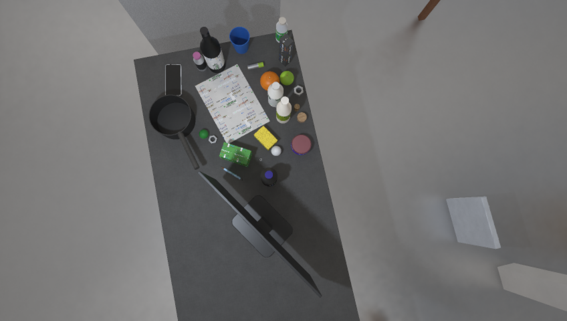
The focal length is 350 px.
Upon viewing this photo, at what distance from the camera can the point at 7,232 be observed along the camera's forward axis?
7.090 ft

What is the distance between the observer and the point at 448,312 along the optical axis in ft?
7.16

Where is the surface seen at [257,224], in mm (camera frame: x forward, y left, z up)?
(1175, 87, -216)

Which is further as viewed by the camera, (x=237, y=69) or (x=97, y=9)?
(x=97, y=9)

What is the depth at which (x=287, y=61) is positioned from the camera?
59.42 inches

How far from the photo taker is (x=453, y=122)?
2354mm

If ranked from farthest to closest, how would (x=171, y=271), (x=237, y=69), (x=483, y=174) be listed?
1. (x=483, y=174)
2. (x=237, y=69)
3. (x=171, y=271)

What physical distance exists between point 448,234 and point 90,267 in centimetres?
227.1

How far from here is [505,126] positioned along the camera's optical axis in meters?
2.36

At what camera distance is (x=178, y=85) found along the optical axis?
4.957 ft

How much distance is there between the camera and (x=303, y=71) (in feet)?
7.77

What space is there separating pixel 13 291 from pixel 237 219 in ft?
5.56

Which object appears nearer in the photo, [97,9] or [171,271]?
[171,271]

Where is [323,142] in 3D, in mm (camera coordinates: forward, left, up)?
(2305, -264, 122)

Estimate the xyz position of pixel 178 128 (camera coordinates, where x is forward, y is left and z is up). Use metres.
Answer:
(1.490, 0.452, 0.139)

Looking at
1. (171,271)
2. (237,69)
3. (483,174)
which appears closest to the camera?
(171,271)

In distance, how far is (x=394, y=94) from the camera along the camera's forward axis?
2367 mm

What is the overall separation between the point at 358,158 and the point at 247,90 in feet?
3.45

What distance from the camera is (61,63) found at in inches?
91.29

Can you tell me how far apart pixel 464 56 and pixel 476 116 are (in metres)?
0.43

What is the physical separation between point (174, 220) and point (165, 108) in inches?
18.85

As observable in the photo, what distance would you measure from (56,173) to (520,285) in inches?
115.10
